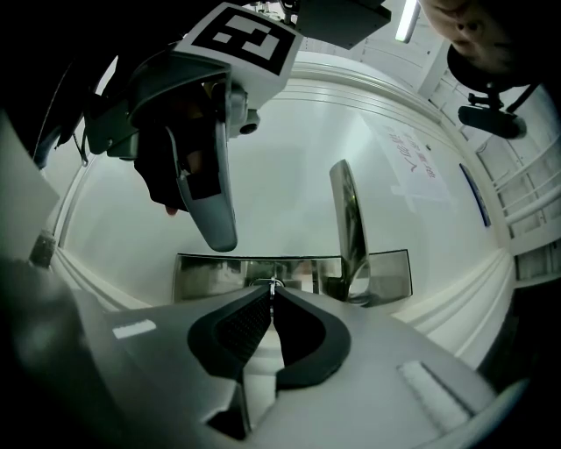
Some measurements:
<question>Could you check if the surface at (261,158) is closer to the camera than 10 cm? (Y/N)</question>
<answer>N</answer>
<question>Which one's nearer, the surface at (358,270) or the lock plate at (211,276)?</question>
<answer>That would be the surface at (358,270).</answer>
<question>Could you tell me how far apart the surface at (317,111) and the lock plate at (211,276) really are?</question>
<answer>Just about 42 cm.</answer>
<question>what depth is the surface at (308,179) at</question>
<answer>Somewhere near 20 cm.</answer>
